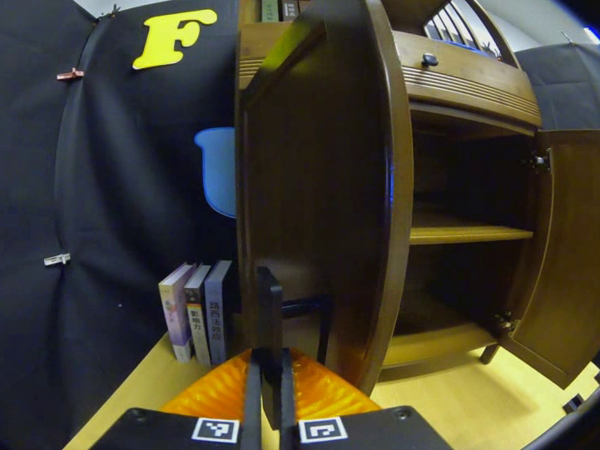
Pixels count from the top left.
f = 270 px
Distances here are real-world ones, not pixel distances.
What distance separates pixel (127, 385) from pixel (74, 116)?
About 36.7 in, straight-line.

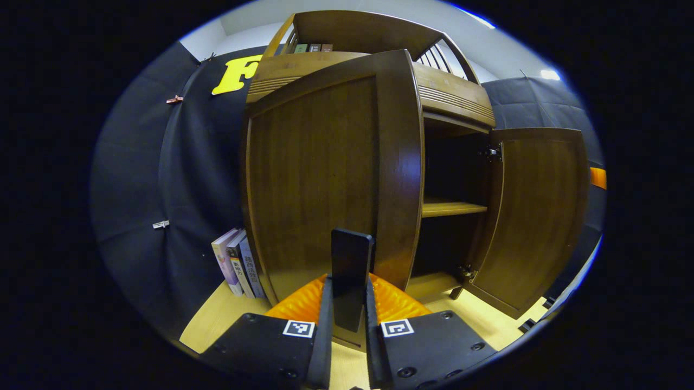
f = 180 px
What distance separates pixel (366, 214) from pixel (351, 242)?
About 1.2 in, straight-line.

